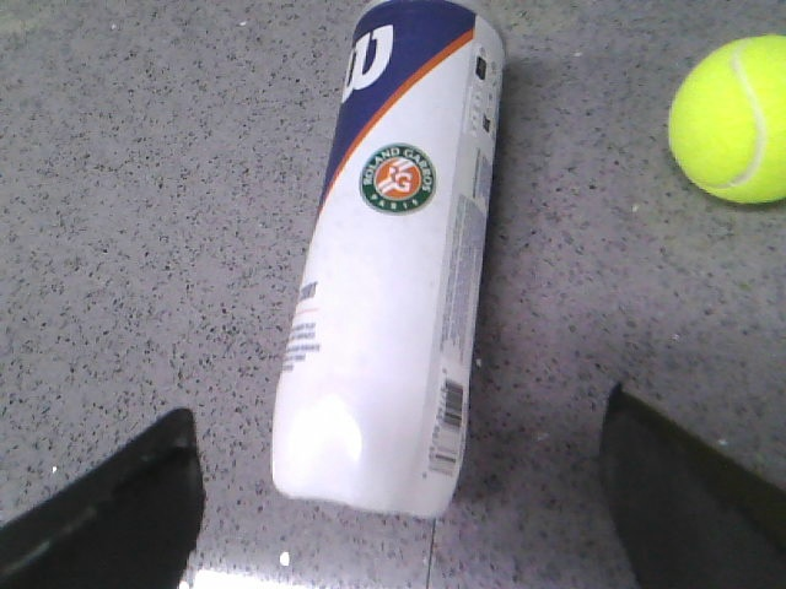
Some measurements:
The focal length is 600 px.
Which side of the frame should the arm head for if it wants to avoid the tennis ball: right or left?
Left

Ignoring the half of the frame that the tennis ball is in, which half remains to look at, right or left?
Left

